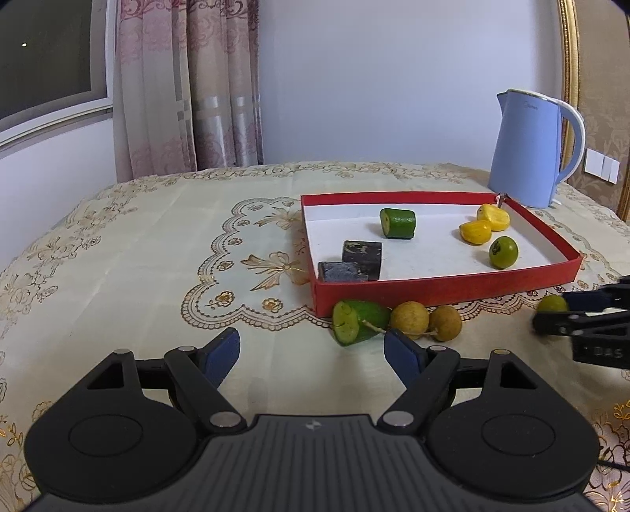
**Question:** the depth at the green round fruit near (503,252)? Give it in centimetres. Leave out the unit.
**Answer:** 26.5

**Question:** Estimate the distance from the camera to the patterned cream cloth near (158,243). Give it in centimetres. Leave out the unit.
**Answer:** 33.8

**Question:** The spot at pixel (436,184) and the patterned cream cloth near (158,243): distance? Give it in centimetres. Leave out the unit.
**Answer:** 49.5

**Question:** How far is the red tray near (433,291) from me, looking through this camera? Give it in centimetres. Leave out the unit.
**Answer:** 22.2

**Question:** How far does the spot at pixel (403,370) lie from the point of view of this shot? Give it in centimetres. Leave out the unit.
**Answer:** 11.0

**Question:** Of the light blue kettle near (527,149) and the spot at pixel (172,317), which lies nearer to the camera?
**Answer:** spot at pixel (172,317)

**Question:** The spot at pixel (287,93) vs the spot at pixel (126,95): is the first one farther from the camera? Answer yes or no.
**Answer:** Yes

